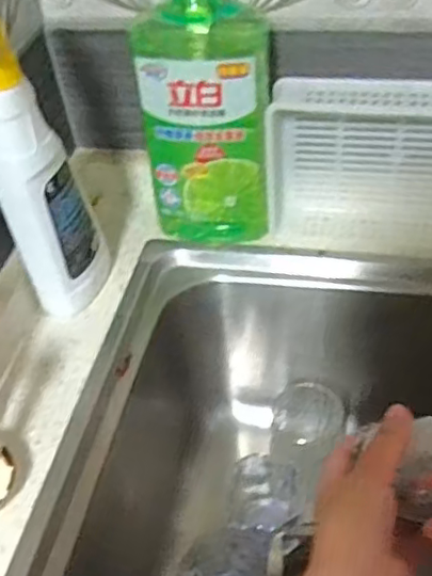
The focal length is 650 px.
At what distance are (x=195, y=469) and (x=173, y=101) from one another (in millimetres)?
358

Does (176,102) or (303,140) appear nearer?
(176,102)

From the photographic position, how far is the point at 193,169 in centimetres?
58.6

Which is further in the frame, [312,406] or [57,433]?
[312,406]

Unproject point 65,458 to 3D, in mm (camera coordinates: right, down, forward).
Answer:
(-112, 127, 484)

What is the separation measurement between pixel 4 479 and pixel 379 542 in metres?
0.258

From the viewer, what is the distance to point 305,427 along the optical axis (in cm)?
72.0

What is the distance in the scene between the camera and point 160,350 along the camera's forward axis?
0.600m

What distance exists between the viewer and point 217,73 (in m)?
0.529

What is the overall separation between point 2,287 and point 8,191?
0.098 m

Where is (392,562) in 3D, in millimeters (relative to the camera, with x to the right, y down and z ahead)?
(105, 163, 379)

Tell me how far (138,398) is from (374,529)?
25.0 centimetres

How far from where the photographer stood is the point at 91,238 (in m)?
0.584

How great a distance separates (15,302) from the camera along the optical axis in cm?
56.3

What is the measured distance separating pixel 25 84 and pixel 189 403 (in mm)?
337

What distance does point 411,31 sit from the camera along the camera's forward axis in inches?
21.28

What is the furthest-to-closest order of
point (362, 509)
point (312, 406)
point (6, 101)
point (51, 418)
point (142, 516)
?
point (312, 406) → point (142, 516) → point (51, 418) → point (6, 101) → point (362, 509)

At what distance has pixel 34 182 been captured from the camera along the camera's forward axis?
49.8 centimetres

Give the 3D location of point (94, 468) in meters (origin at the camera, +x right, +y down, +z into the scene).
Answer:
(-0.092, 0.136, 0.487)

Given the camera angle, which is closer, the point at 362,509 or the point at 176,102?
the point at 362,509

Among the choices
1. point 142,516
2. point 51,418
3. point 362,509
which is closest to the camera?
point 362,509

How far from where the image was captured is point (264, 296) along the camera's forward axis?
0.777m

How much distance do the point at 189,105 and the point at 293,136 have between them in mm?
111
